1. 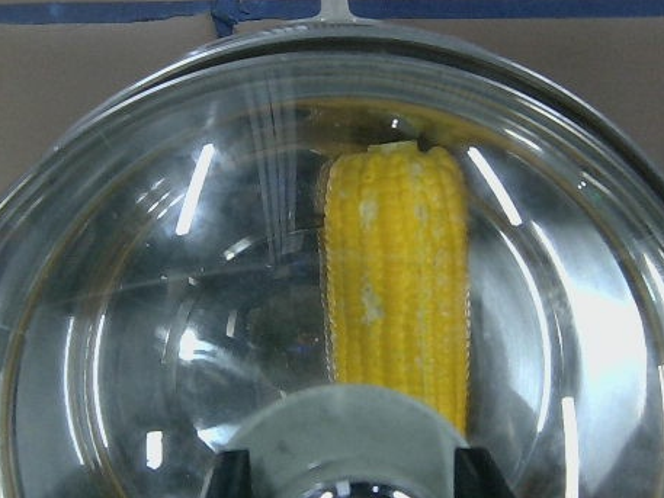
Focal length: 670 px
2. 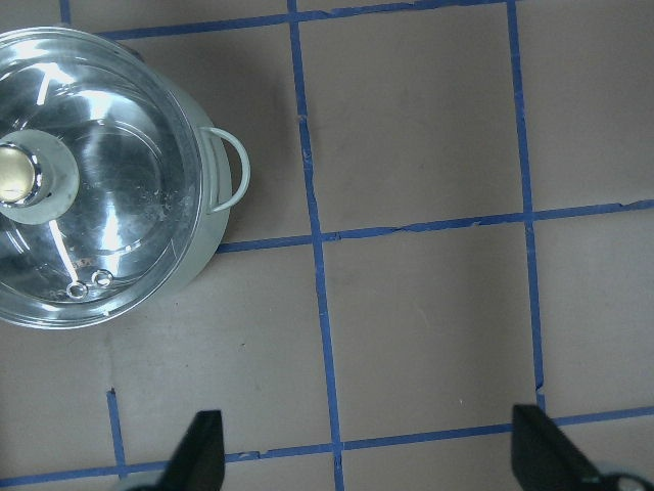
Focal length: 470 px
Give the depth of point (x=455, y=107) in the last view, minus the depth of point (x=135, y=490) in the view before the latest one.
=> 25.3 cm
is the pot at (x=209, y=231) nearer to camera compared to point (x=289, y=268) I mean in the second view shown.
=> Yep
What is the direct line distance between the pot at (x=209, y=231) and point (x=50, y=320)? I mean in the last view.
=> 15.0 cm
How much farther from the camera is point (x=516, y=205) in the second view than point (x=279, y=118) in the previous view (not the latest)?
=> 29.5 cm
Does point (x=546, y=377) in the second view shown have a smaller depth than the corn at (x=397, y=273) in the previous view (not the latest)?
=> Nope
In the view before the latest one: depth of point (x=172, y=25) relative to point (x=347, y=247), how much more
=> 7.7 cm
